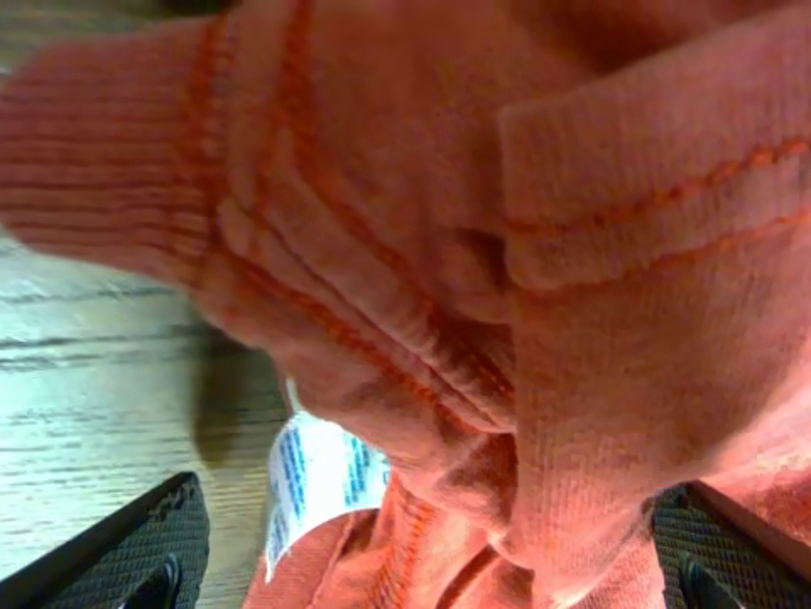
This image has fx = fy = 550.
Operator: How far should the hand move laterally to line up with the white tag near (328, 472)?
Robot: Left by 1.6 cm
